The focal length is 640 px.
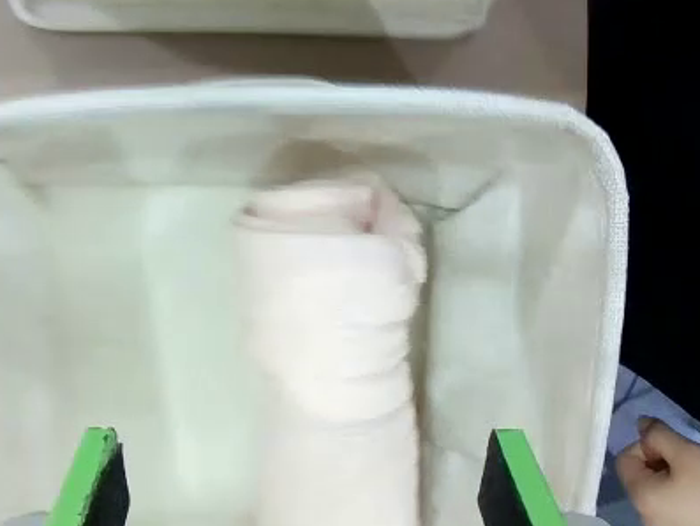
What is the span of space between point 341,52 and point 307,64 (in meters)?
0.017

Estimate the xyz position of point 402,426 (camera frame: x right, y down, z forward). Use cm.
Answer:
(2.1, 6.3, 24.5)

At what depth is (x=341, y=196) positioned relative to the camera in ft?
0.778

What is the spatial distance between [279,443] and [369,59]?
17.6 cm

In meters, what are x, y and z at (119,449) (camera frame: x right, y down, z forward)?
(-0.049, 0.039, 0.126)

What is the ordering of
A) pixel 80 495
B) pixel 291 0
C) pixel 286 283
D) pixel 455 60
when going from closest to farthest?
pixel 80 495
pixel 286 283
pixel 291 0
pixel 455 60

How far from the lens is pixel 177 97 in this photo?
0.521ft

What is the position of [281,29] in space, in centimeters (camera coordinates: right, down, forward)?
(-3.0, -10.5, 27.5)

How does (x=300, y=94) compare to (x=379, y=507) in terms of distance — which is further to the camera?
(x=379, y=507)

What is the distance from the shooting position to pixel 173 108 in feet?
0.523

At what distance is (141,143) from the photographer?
0.208 meters

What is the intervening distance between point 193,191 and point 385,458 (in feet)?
0.459

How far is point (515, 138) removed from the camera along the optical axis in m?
0.208

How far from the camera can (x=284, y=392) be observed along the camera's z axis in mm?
236

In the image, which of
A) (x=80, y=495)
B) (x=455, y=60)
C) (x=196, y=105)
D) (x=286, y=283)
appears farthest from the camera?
(x=455, y=60)

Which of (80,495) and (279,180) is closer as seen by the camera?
(80,495)

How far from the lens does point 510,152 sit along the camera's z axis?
0.762 ft

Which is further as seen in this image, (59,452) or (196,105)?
(59,452)

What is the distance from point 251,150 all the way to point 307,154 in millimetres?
24

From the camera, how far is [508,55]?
0.306 metres

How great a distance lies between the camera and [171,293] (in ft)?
0.926

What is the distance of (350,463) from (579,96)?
0.729 feet

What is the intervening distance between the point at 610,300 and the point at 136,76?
0.696 feet
